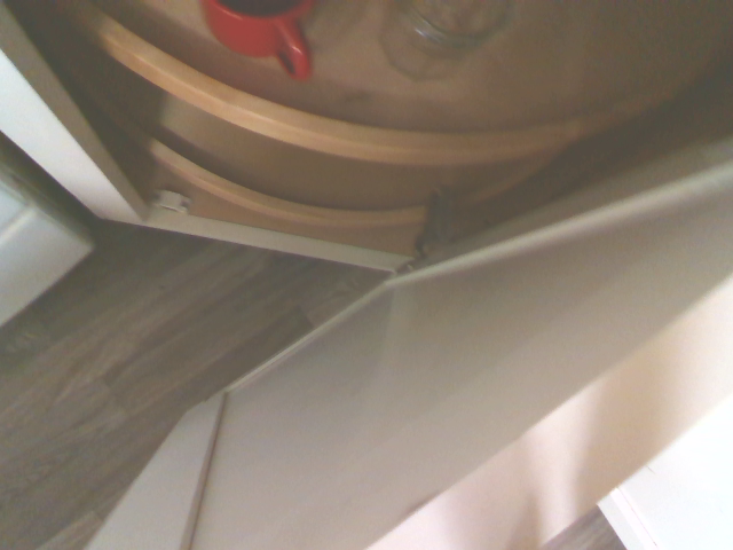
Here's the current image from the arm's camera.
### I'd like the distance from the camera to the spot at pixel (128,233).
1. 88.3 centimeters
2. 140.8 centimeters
1

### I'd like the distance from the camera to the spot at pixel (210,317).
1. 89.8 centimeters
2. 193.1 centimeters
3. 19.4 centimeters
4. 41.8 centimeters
1

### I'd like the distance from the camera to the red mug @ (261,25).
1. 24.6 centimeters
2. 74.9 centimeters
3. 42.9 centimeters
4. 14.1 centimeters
3

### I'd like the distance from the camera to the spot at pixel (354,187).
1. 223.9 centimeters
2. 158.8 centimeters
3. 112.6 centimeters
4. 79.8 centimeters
4

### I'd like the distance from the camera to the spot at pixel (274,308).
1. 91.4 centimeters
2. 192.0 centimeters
1

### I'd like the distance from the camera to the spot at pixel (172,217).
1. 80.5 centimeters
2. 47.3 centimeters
1

